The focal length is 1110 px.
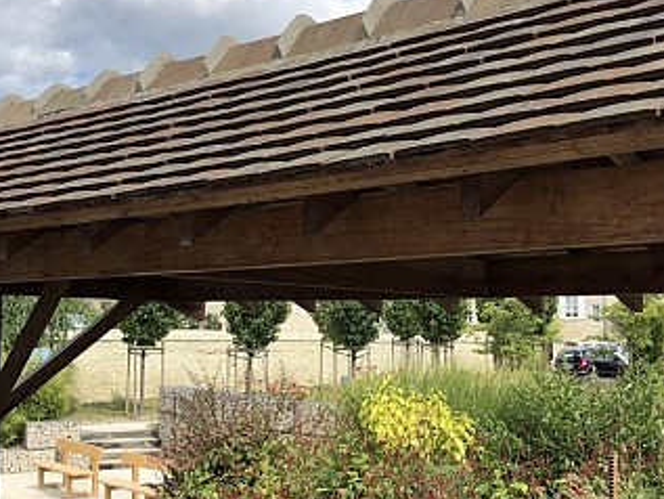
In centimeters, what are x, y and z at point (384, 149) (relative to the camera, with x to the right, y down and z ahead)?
(15, -28, 320)

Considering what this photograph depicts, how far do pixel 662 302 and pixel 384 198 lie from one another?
16903 mm

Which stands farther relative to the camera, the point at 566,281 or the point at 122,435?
the point at 122,435

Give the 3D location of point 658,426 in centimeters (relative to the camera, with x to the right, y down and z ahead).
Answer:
(255, 140, 897)

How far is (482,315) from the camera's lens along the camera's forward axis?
2770cm

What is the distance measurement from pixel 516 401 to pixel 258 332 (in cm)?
1385

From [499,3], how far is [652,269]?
1533 mm

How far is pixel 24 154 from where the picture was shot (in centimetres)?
574

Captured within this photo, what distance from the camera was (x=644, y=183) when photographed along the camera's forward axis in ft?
9.42

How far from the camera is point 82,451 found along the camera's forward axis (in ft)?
52.2

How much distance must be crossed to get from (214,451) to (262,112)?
197 inches

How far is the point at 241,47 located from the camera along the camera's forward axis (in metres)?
5.58

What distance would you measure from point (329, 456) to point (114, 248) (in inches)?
177

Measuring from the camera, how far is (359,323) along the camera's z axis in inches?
901

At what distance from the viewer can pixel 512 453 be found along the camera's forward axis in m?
8.85

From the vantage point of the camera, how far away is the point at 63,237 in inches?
188

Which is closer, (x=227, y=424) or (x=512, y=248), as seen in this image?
(x=512, y=248)

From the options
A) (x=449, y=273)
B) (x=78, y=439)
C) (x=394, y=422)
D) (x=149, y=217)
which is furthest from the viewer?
(x=78, y=439)

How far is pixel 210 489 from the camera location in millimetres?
8540

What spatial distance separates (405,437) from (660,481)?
1906mm

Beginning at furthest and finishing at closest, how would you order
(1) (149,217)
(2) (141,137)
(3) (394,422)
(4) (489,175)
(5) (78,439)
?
(5) (78,439), (3) (394,422), (2) (141,137), (1) (149,217), (4) (489,175)

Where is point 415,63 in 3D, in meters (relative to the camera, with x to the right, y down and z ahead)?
(0.31, -0.69, 4.20)
